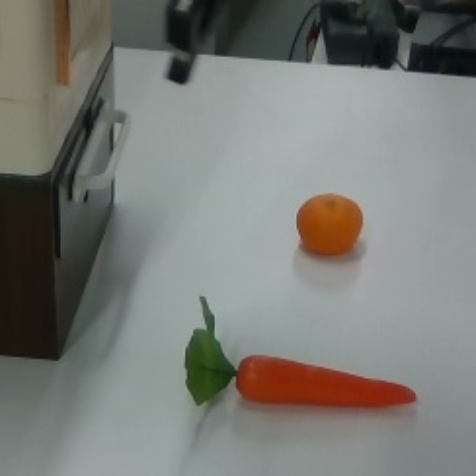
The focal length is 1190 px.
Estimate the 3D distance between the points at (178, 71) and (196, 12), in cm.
8.8
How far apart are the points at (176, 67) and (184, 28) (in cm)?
6.6
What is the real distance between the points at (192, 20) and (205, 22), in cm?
4.6
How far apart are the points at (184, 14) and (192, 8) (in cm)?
0.8
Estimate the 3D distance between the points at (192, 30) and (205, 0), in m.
0.03
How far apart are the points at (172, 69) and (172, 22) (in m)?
0.07
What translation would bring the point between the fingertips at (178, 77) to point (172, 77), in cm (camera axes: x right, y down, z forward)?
-0.6, 0.1, -0.6
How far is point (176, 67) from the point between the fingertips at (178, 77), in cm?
1.9
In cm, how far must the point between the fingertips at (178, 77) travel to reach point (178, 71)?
1.9
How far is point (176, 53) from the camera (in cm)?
112.0
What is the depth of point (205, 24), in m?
1.09
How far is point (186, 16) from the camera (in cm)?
104.7
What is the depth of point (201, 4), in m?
1.07
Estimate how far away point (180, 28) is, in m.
1.07
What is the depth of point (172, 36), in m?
1.09
